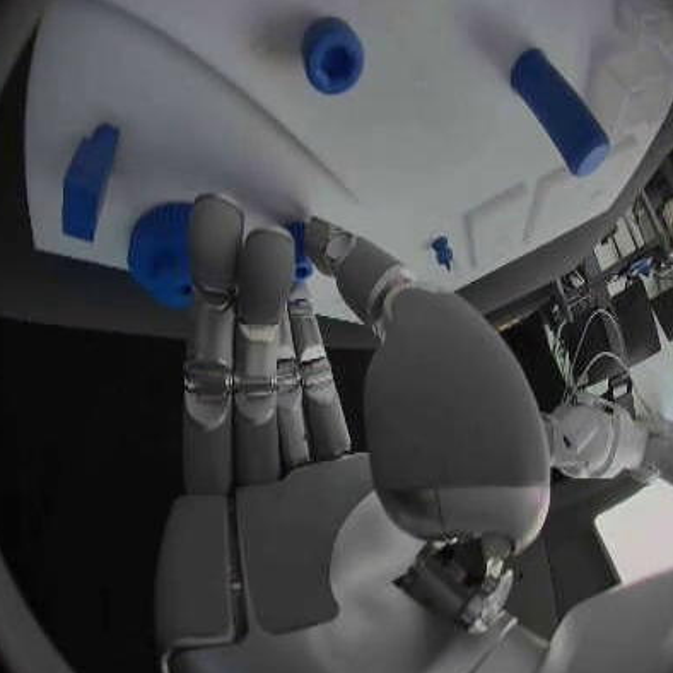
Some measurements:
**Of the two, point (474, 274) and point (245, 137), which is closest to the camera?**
point (245, 137)

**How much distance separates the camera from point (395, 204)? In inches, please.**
4.7 in

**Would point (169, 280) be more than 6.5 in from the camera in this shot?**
no

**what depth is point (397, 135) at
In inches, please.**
2.9 in

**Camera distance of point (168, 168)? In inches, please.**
2.6 in

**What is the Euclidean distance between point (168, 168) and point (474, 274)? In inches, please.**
11.9 in

